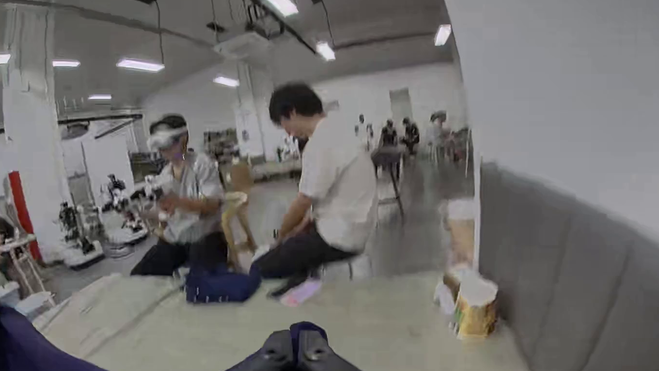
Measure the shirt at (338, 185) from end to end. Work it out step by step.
Physical span ≈ 51.8 cm
Edges: (338, 123), (338, 248)
Span in the image = 248 − 123 = 125 px
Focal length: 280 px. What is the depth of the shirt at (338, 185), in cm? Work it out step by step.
Depth = focal length × physical span ÷ span in the image = 280 × 51.8 ÷ 125 = 116.0 cm
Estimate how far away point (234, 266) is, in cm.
155.5
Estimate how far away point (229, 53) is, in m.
5.304
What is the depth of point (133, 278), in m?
1.341
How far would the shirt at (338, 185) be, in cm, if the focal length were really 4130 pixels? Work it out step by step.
Depth = focal length × physical span ÷ span in the image = 4130 × 51.8 ÷ 125 = 1711.5 cm
